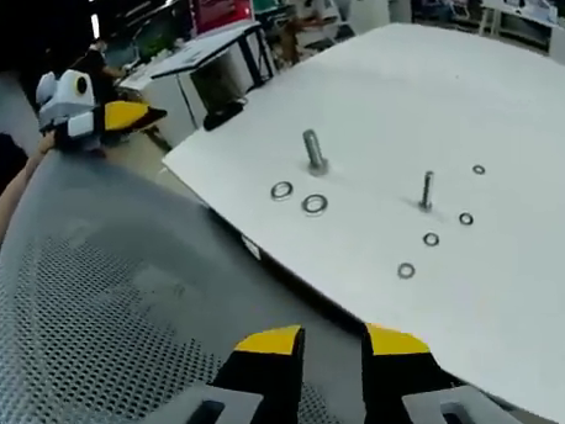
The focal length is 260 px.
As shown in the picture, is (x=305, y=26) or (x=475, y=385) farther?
(x=305, y=26)

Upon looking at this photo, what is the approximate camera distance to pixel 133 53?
3.502 metres

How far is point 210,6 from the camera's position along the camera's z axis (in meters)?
0.683

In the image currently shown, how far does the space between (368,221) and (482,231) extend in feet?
0.486

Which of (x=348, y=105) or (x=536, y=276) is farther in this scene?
(x=348, y=105)

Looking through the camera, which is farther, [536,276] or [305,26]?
[305,26]

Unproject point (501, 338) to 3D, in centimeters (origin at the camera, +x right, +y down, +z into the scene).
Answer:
(21.1, 12.9, 16.6)

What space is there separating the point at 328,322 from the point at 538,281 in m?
0.252

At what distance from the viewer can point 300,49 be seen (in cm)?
239.6

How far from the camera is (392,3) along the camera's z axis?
2.834 metres

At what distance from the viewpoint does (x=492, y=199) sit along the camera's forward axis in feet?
0.865

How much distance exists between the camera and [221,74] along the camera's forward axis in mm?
2297

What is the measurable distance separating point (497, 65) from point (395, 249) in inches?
28.62

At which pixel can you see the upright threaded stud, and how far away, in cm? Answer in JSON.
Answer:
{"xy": [427, 190], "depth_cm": 27.2}

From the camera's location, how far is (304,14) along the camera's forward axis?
6.590 ft

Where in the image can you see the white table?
(550, 252)

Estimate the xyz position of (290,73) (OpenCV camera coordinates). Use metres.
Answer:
(0.013, -0.426, 0.722)

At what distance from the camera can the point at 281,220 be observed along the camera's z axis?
357 mm

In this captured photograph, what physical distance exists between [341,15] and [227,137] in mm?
2369
